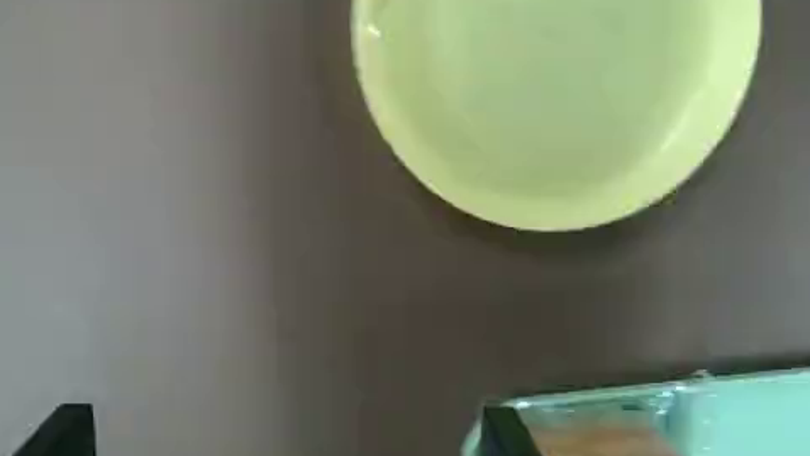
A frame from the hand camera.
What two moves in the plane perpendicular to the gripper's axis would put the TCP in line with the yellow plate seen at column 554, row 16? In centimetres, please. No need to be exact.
11 centimetres to the right, 12 centimetres up
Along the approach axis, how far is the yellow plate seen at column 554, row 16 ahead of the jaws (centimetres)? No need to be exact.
approximately 17 centimetres
